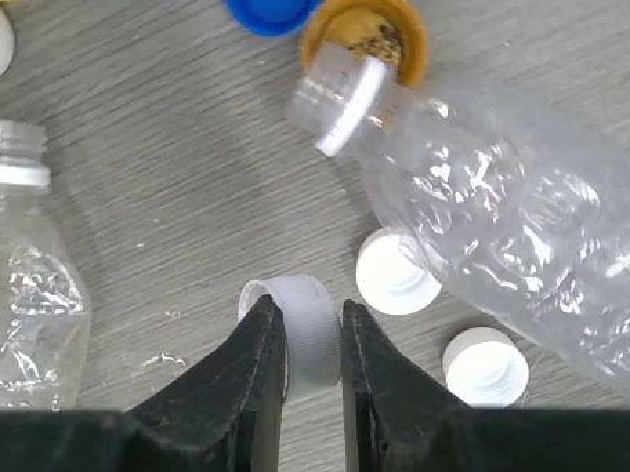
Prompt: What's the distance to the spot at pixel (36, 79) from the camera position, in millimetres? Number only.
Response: 208

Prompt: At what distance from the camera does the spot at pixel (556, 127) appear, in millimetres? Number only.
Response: 204

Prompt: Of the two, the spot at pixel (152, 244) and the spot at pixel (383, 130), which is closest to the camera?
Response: spot at pixel (383, 130)

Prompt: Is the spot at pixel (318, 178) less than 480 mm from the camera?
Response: yes

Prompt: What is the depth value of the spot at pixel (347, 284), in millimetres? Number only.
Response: 230

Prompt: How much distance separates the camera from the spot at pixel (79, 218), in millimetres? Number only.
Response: 224

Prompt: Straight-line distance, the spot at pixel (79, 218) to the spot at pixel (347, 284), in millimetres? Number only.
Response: 104

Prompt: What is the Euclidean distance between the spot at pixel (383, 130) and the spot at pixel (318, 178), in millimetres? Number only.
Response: 48

